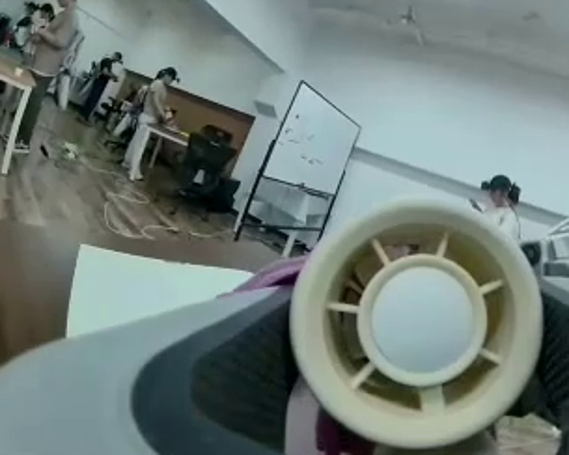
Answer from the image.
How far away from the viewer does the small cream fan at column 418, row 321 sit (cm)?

8.4

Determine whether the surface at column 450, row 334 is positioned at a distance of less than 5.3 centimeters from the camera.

nope

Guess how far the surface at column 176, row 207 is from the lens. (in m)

3.483

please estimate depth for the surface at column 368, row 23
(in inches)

112.9

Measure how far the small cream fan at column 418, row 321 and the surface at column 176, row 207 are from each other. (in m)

3.643

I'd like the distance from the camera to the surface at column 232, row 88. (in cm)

404.8

